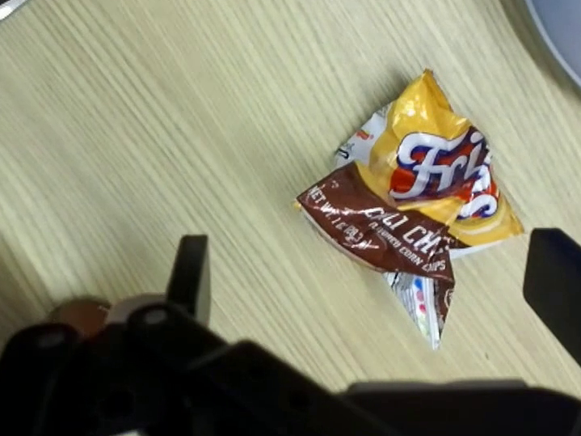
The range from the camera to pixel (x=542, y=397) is 9.8 cm.
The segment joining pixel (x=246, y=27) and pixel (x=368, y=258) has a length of 13.7 cm.
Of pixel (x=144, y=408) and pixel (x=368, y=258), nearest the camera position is pixel (x=144, y=408).
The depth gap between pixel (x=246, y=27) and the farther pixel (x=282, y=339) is 4.8 cm.
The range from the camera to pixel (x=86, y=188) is 32.3 cm.
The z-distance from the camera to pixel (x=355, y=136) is 32.1 cm.
